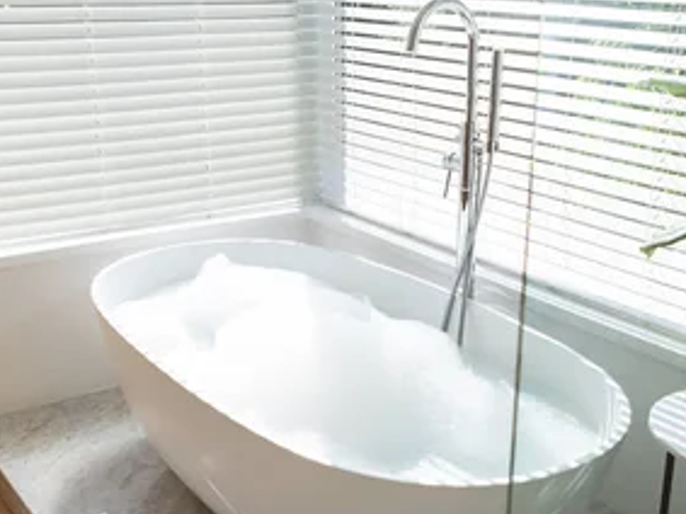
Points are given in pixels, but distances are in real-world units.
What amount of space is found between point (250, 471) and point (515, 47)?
1427 mm

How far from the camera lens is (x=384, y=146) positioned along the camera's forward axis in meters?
3.36

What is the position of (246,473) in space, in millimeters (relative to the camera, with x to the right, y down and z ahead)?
(-214, 480, 2078)

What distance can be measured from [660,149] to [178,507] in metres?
1.56

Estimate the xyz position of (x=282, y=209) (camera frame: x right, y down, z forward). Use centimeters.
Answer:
(-23, -18, 363)

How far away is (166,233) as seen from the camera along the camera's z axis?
3.35 m

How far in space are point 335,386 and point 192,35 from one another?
57.3 inches

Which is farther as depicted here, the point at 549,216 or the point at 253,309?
the point at 253,309

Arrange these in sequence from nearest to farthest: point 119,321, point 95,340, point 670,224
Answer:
point 670,224 → point 119,321 → point 95,340

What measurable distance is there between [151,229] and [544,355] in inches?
69.1

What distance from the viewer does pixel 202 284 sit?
3039 millimetres

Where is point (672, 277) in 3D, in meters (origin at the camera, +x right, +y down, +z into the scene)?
(0.65, 0.04, 1.83)

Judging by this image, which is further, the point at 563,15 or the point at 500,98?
the point at 500,98

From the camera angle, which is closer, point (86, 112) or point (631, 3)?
point (631, 3)

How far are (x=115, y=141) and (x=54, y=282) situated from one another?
0.51 metres

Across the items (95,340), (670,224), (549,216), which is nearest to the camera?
(670,224)

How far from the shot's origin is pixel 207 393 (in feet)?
7.73

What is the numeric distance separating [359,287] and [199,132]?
0.83 metres

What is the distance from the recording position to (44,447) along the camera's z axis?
292 cm

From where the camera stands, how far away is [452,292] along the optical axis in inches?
108

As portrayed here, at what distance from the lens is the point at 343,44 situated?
11.3 feet

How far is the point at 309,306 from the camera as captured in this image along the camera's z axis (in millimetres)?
2868

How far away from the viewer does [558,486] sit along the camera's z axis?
1.76 m
